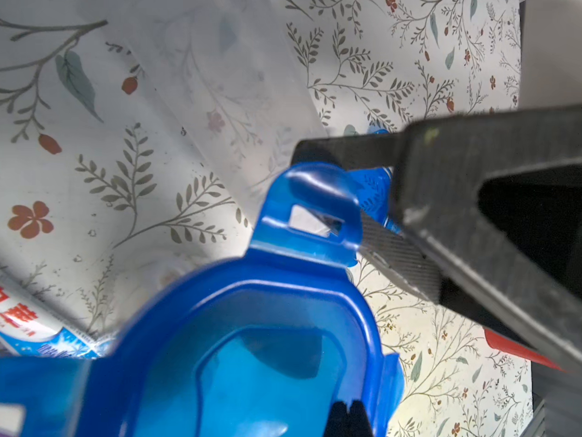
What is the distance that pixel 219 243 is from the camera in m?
0.22

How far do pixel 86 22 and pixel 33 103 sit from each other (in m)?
0.05

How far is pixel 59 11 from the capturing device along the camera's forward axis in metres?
0.19

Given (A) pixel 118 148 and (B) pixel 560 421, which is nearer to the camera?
(A) pixel 118 148

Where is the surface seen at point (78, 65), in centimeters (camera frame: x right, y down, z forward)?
(-10.8, -7.4, 18.9)

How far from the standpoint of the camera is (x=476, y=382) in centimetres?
39.6

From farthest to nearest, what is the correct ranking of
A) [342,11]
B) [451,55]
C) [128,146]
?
[451,55] → [342,11] → [128,146]

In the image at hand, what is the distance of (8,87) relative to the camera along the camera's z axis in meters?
0.18

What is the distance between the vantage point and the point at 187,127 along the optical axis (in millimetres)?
215

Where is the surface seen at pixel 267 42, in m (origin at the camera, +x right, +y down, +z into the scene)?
(-0.015, -0.120, 0.242)

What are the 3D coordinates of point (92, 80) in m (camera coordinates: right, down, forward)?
(-0.104, -0.068, 0.192)

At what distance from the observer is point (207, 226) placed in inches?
8.64

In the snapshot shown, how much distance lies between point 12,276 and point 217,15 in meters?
0.18

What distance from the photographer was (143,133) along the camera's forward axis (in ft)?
0.67

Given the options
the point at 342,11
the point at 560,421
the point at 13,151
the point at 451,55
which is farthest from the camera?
the point at 560,421

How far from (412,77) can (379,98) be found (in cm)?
5.9

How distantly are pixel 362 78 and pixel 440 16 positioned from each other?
156 mm

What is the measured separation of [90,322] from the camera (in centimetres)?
18.9

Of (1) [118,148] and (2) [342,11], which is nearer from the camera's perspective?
(1) [118,148]

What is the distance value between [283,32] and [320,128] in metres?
0.07

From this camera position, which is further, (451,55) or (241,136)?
(451,55)

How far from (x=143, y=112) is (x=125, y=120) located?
1.1 centimetres

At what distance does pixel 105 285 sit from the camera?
19.2cm
